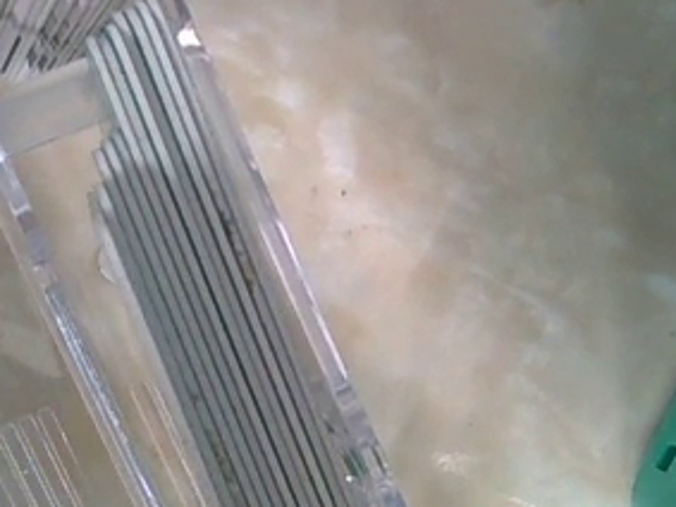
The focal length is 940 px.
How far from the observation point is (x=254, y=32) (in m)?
0.19

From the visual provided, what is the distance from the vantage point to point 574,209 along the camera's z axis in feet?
0.66

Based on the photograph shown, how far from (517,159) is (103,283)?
0.09 meters

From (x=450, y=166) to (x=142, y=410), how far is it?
0.08 m

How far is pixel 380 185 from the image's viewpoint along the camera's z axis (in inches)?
7.67

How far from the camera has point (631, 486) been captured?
0.672ft

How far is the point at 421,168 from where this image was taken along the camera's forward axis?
0.20m

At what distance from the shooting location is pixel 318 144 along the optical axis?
7.59 inches

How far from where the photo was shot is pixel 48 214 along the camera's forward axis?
18.4 centimetres

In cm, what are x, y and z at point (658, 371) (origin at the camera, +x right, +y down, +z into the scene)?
(7.1, 2.6, 20.5)

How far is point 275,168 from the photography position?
0.628 ft

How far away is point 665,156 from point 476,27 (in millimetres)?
51

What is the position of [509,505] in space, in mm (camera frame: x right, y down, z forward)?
(37, 54, 200)

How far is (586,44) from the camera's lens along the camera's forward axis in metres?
0.20

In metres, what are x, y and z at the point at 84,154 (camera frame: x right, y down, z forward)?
(-0.048, -0.019, 0.181)
